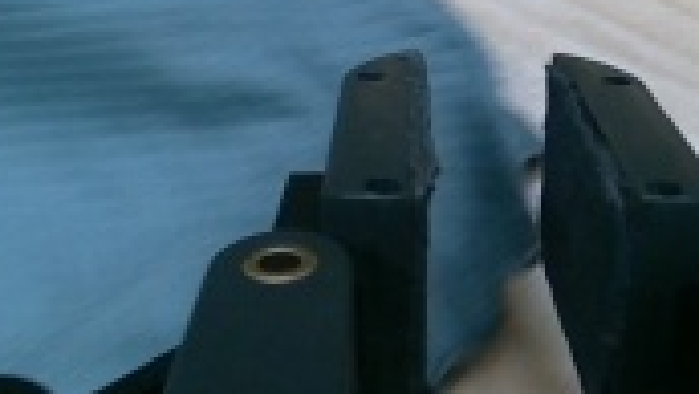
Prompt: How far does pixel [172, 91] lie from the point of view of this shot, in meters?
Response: 0.139 m

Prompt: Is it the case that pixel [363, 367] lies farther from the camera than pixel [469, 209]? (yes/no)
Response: no

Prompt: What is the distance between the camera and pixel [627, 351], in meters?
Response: 0.078 m

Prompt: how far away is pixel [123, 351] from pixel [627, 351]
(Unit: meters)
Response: 0.059 m

